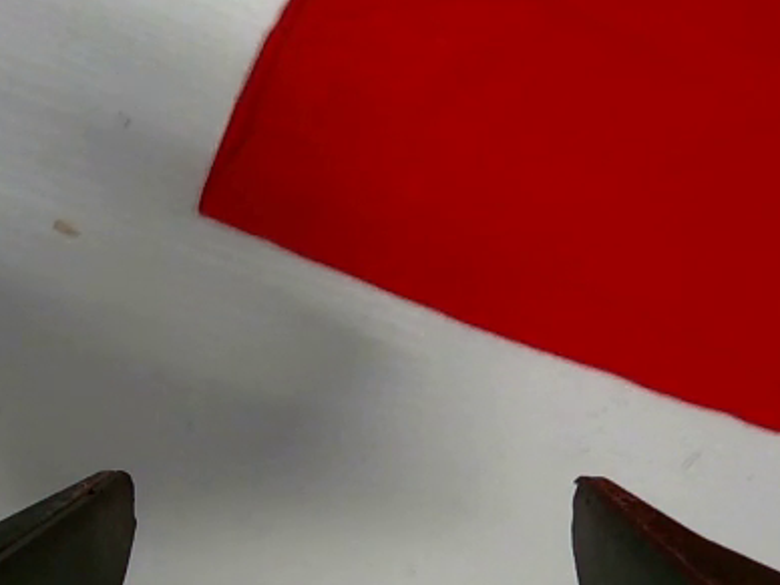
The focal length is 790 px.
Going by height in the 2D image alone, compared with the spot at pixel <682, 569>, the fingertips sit higher.
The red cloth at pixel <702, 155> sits 5.3 in from the gripper's fingertips.
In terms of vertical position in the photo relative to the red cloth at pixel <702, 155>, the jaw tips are further down.
